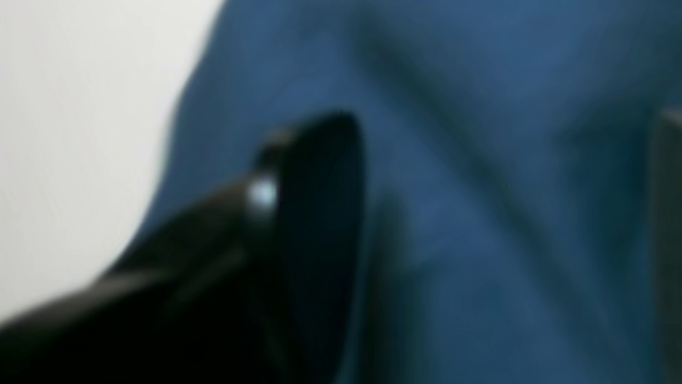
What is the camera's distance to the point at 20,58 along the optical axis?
0.229 metres

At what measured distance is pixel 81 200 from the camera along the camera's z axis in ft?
0.687

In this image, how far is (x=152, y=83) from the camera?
206mm

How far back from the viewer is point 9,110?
22.7 cm

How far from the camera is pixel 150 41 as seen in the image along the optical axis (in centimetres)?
20.9

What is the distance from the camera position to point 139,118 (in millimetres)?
206

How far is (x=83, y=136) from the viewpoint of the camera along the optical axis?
0.700 feet

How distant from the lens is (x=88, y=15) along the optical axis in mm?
221
